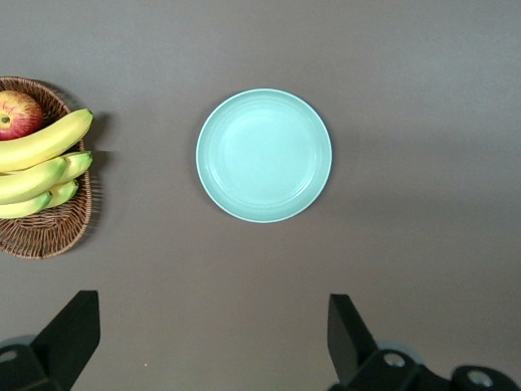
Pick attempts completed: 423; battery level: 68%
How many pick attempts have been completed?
423 pick attempts
Is the robot's tool lined up with the plate at <262, 156>, allowing 32 mm of error? Write 1 for yes and 0 for no.
0
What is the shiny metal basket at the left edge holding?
The basket isn't metal but woven brown wicker, and it holds bananas and an apple.
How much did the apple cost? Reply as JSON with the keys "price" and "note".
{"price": null, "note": "The price can't be told from the photo."}
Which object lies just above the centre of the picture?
It is a round turquoise plate.
